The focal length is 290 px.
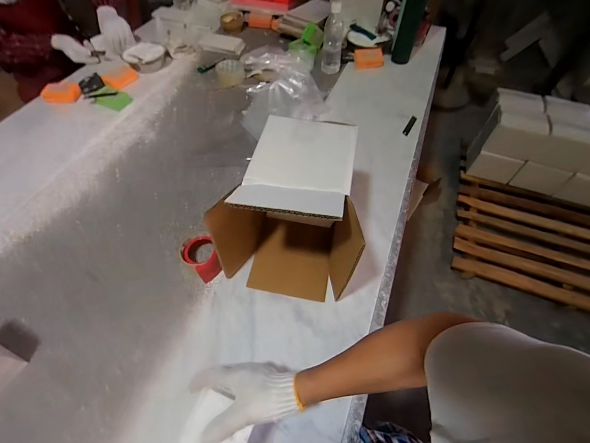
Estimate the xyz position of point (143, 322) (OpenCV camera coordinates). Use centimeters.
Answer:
(-29.2, 19.5, 56.7)

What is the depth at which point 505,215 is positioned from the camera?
1695mm

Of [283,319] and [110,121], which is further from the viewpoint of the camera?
[110,121]

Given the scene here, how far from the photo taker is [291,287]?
0.592 meters

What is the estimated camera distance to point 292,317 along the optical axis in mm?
564

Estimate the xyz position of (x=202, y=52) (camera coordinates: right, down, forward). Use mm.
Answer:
(-373, -681, 1183)

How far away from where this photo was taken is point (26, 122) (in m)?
0.904

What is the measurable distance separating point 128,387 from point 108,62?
3.787 feet

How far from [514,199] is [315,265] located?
1.738m

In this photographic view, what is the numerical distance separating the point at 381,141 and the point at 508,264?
1295 millimetres

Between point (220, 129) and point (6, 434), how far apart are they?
79.5 centimetres

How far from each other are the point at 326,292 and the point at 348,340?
3.72 inches

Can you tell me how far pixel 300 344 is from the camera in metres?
0.537

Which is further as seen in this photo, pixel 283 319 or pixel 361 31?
pixel 361 31

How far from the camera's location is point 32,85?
1.251 meters

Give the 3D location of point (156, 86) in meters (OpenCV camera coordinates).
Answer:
(-0.476, -0.462, 1.009)

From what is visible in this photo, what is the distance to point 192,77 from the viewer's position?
1.057 metres

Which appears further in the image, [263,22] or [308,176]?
[263,22]

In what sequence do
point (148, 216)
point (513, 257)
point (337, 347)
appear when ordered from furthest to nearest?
point (513, 257) → point (148, 216) → point (337, 347)

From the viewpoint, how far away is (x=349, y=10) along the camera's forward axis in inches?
51.57

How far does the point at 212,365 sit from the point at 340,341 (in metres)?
0.233

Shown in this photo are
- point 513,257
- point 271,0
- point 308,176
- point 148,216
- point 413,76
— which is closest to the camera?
point 308,176

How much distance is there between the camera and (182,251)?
604 millimetres
